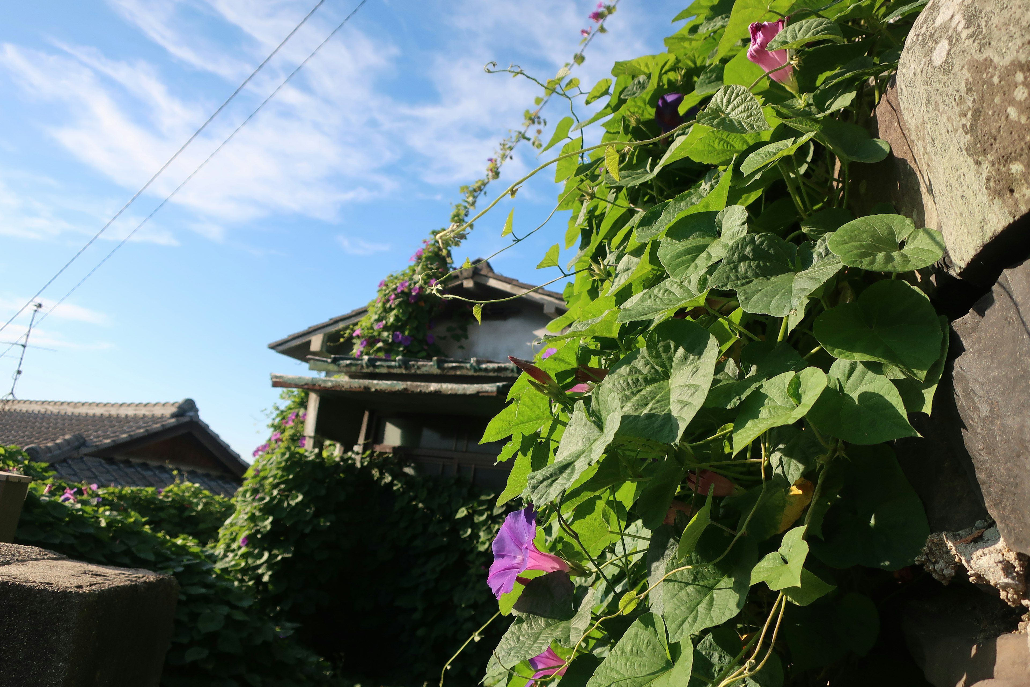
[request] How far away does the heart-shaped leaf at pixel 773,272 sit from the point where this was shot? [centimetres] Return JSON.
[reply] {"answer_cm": 53.9}
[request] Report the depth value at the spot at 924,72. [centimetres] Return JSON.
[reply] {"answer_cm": 51.0}
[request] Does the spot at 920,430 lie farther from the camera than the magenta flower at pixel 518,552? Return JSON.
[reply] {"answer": false}
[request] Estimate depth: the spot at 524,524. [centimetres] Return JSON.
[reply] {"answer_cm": 69.5}
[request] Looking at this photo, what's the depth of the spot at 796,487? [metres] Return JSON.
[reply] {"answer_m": 0.551}
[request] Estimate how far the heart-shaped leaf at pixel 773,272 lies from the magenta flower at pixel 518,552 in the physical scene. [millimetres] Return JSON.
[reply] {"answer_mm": 330}
